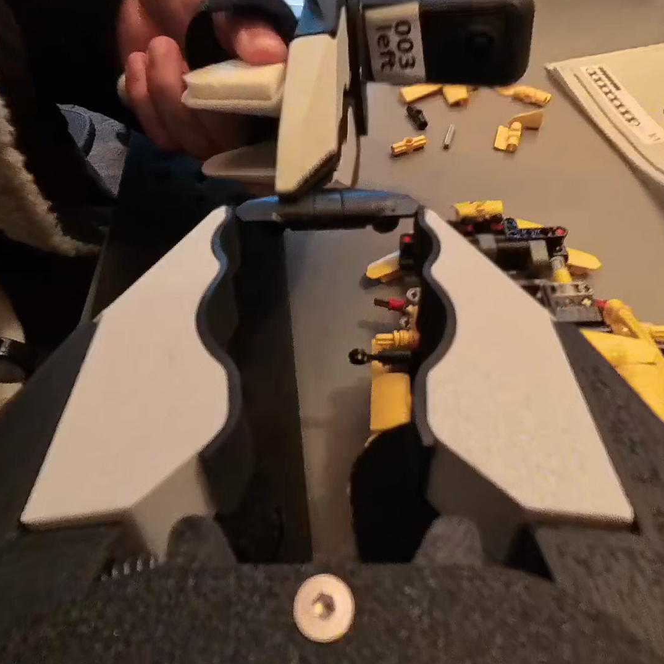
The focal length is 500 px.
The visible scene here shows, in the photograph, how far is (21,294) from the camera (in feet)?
0.933

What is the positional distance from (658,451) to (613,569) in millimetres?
21

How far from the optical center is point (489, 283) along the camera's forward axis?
0.334 feet

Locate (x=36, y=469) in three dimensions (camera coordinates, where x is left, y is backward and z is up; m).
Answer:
(0.040, -0.070, -0.017)

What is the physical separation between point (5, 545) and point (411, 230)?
0.264 m

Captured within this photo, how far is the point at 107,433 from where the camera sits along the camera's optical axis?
7.5 centimetres

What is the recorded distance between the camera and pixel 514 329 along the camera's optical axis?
0.299 feet

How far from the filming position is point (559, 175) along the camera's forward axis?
1.019 feet

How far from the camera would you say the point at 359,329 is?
264 millimetres

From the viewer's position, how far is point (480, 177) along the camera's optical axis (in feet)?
1.036

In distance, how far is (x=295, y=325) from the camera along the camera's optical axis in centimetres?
26.9

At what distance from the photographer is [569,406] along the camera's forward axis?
0.078 metres

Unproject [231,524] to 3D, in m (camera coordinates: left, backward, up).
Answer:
(0.037, -0.199, -0.069)

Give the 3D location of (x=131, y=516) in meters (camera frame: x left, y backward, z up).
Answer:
(0.025, -0.066, -0.022)
